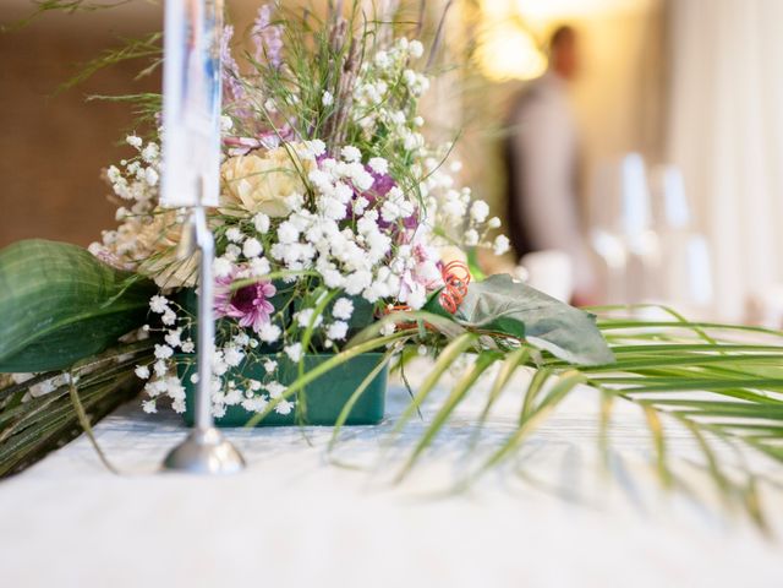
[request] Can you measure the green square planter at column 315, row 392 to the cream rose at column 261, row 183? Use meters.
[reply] It comes to 0.142 meters.
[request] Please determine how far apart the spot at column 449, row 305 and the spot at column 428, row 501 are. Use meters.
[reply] Roughly 0.213 meters in a straight line.
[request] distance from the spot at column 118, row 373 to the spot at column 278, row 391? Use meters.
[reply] It's about 0.136 meters.
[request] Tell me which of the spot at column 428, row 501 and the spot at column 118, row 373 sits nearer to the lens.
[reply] Should be the spot at column 428, row 501.
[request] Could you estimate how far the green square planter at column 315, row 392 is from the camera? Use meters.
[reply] It's roughly 0.859 meters from the lens.
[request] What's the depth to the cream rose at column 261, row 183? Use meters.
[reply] 0.837 meters, roughly.
